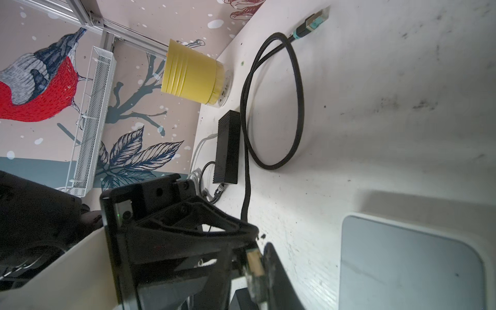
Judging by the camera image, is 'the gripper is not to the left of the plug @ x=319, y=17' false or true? false
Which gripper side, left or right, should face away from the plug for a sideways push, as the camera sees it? left
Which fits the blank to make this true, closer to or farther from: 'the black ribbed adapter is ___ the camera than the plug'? farther from
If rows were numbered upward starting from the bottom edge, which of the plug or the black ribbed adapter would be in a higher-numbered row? the plug
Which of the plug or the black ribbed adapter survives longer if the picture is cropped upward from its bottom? the plug
